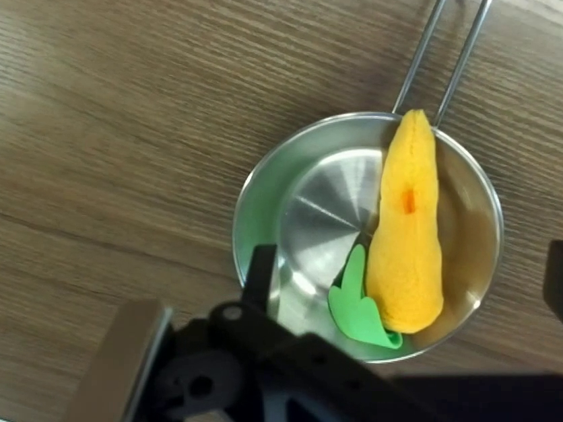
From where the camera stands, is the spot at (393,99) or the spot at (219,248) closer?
The spot at (393,99) is closer.
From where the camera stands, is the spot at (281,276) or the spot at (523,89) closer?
The spot at (523,89) is closer.
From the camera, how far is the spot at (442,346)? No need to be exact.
It's 30 centimeters away.
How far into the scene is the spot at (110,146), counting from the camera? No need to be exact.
The spot at (110,146) sits about 29 centimeters away.
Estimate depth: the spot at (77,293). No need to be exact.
About 33 centimeters from the camera.
